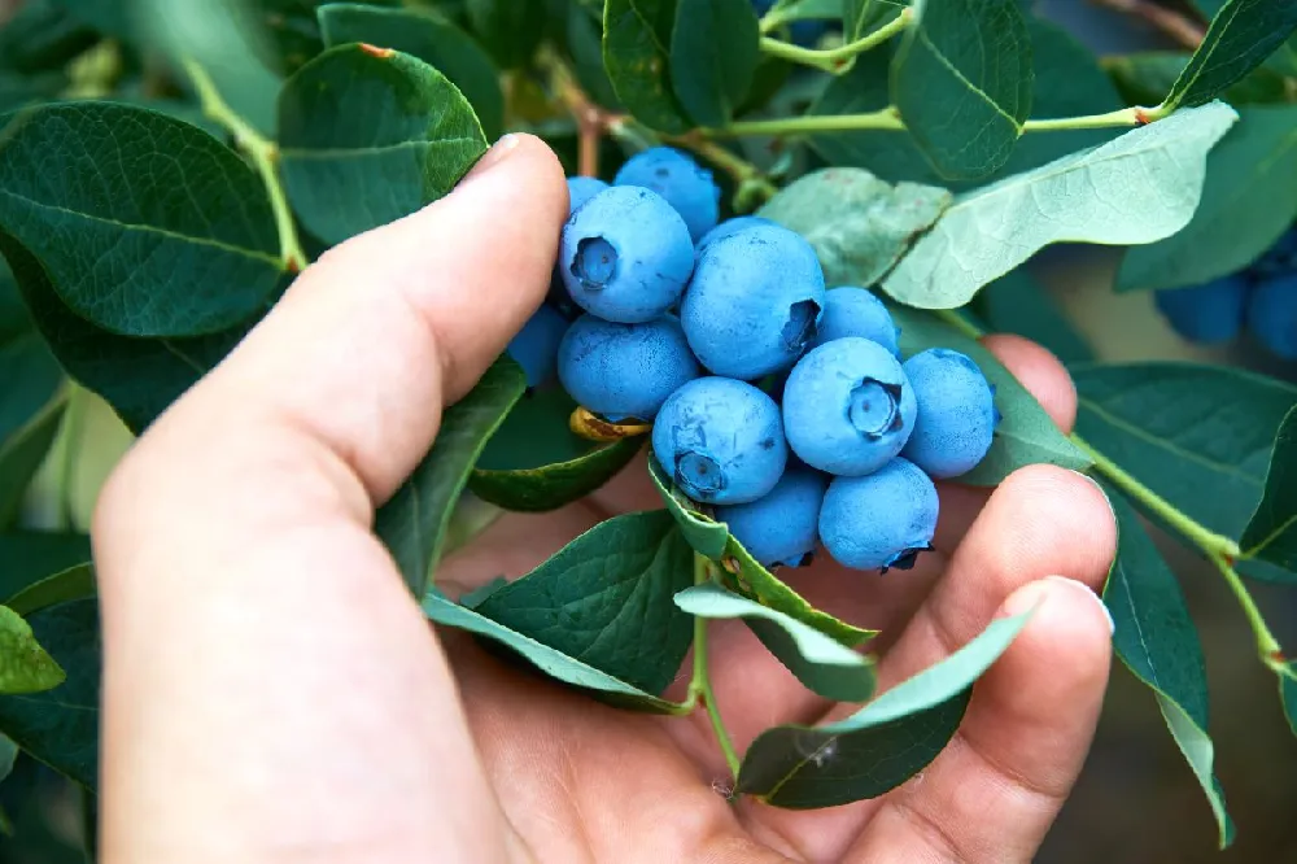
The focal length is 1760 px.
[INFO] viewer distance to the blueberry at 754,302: 18 centimeters
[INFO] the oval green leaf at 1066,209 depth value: 18 centimeters
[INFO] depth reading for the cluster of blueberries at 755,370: 18 centimeters
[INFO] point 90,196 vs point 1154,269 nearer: point 90,196
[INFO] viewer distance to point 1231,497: 23 centimeters
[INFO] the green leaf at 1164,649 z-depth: 20 centimeters
